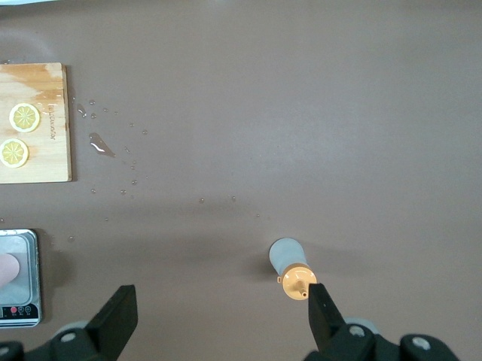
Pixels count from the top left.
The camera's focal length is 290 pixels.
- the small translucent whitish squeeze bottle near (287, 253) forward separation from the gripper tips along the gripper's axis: 35.1 cm
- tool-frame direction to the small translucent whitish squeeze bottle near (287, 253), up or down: Down
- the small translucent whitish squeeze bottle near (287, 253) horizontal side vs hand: Right
